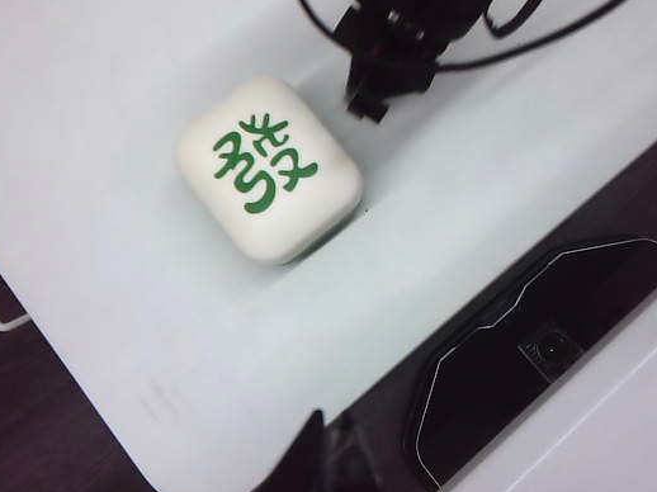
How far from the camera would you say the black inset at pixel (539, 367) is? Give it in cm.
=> Roughly 91.0 cm from the viewpoint.
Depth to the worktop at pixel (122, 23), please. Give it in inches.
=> 17.2 in or so.
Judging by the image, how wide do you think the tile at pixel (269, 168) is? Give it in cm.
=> Approximately 8.8 cm.
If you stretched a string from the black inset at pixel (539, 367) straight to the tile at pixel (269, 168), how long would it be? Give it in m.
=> About 0.698 m.
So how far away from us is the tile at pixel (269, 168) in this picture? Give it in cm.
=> Looks like 35.3 cm.
